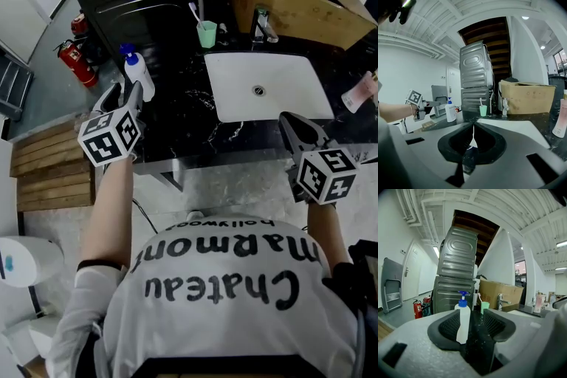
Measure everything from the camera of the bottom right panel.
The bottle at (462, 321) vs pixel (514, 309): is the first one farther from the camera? no
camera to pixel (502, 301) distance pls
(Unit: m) Close to 0.483 m.
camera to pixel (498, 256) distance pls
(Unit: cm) Roughly 140.8 cm.
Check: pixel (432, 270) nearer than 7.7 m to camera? yes
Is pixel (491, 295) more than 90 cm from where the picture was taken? no
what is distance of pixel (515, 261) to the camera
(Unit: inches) Approximately 151.0 in.
